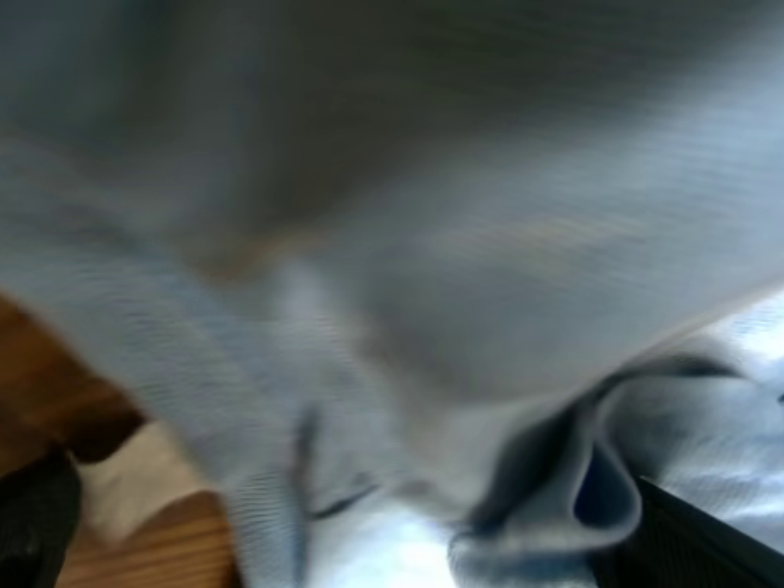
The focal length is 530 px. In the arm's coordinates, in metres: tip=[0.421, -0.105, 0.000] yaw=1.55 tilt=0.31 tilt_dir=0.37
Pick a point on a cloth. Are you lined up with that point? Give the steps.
Cloth: at (358, 218)
Going straight down, the gripper lands at: (324, 453)
Gap right in the image ≈ 0.004 m
Gap up in the image ≈ 0.052 m
Image right, in the arm's axes = (cos(yaw), sin(yaw)) = (cos(1.55), sin(1.55)) = (0.021, 1.000)
Image up, in the arm's axes = (-sin(yaw), cos(yaw)) = (-1.000, 0.021)
Move = gap right * image right + gap up * image up = 0.004 * (0.021, 1.000) + 0.052 * (-1.000, 0.021) = (-0.052, 0.005) m
New position = tip + move = (0.421, -0.105) + (-0.052, 0.005) = (0.369, -0.100) m
Distance to move = sqrt((-0.052)^2 + 0.005^2) = 0.052 m
Lined up (within 0.02 m)? 0.052 >= 0.02, so no
